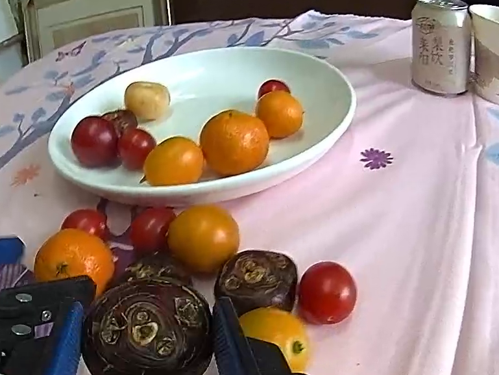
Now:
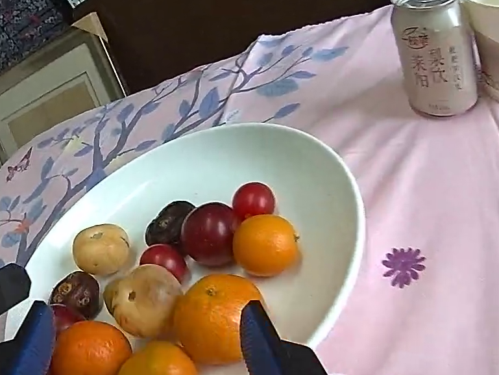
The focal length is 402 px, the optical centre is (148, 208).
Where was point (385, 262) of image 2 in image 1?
[362, 153]
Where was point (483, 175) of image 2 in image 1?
[452, 129]
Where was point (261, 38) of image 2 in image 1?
[310, 12]
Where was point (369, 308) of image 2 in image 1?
[345, 172]
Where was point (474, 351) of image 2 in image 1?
[420, 215]
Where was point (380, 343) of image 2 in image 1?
[349, 193]
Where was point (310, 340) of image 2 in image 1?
[302, 153]
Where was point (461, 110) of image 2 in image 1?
[449, 92]
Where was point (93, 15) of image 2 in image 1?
out of view
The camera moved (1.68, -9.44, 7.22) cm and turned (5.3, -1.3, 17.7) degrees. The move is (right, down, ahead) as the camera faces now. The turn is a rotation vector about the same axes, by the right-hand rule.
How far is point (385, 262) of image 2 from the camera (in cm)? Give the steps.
Same point in image 1: (362, 153)
Lens distortion: too large to triangulate
Estimated depth ≈ 19.4 cm
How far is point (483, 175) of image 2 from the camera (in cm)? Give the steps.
Same point in image 1: (452, 129)
Lens distortion: too large to triangulate
Estimated depth ≈ 18.6 cm
